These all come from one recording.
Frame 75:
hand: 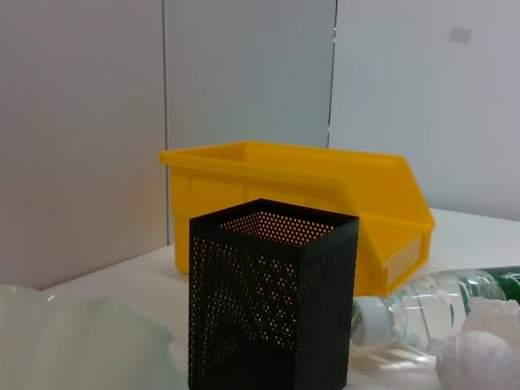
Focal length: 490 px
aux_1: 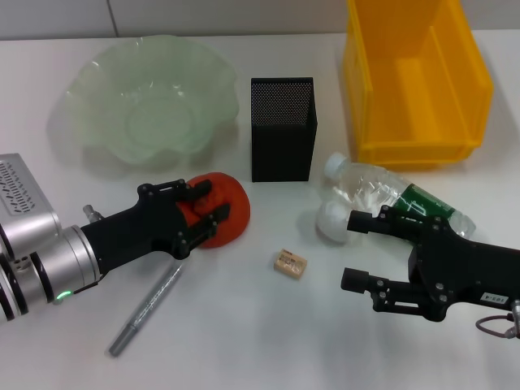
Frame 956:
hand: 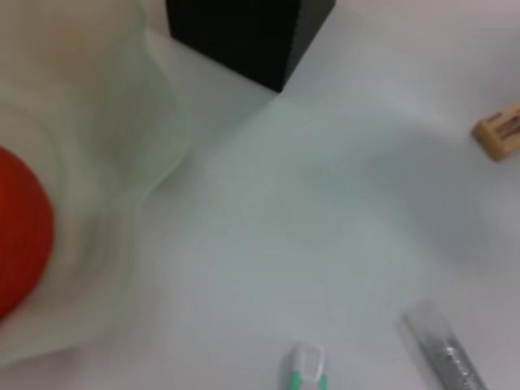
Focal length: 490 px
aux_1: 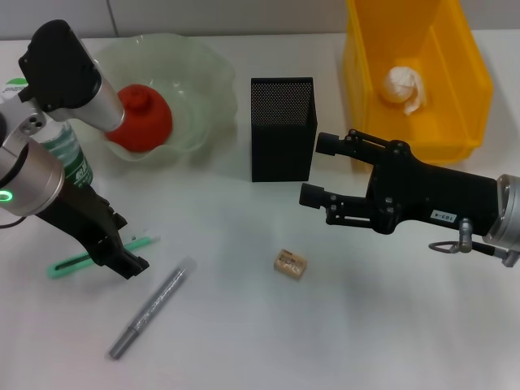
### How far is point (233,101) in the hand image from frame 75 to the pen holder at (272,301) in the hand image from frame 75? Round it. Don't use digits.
forty-two centimetres

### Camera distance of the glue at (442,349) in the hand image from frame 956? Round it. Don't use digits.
twenty-three centimetres

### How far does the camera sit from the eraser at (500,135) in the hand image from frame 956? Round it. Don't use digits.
twenty-six centimetres

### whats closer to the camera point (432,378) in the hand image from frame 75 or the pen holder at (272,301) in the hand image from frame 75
the pen holder at (272,301) in the hand image from frame 75

